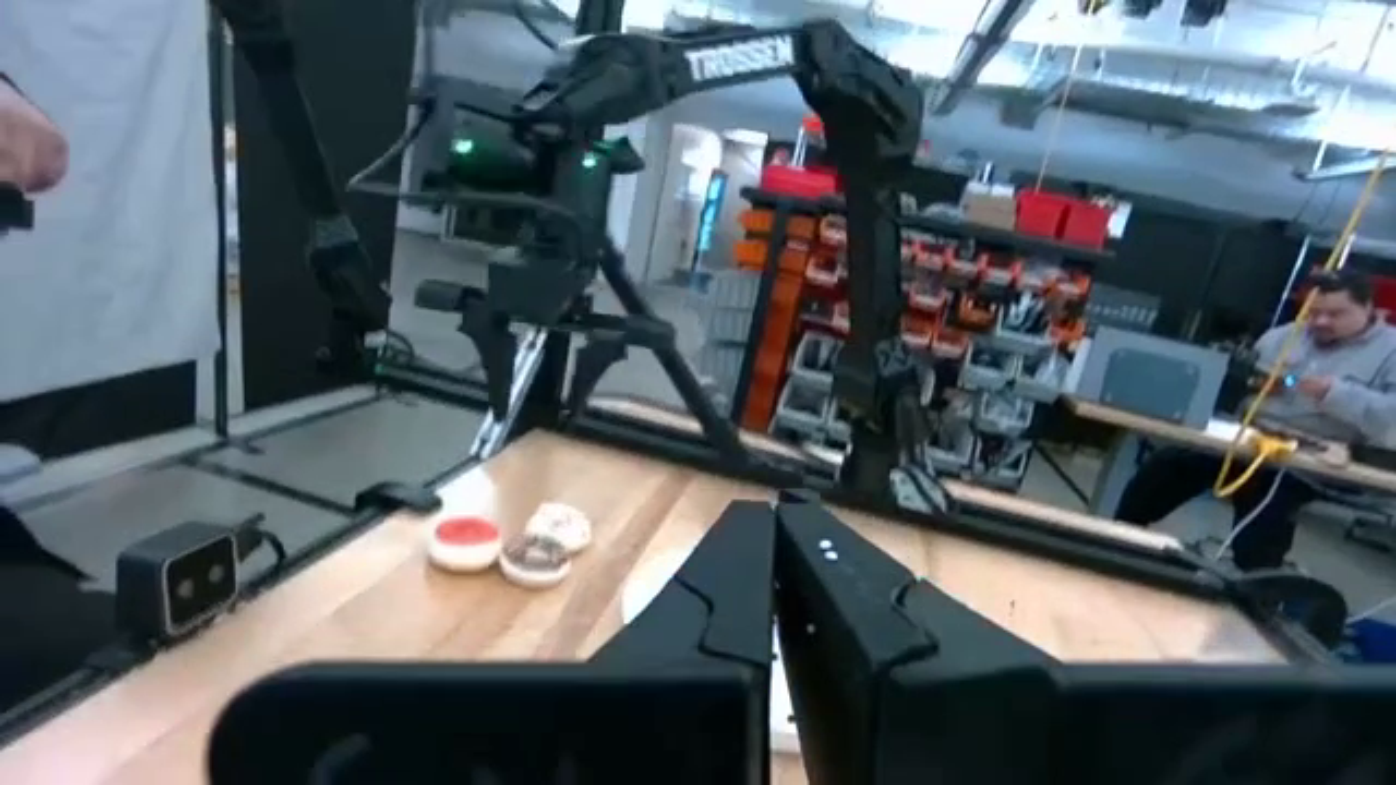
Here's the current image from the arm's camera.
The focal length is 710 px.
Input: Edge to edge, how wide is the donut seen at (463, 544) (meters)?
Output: 0.047 m
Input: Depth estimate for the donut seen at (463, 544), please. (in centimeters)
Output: 48.2 cm
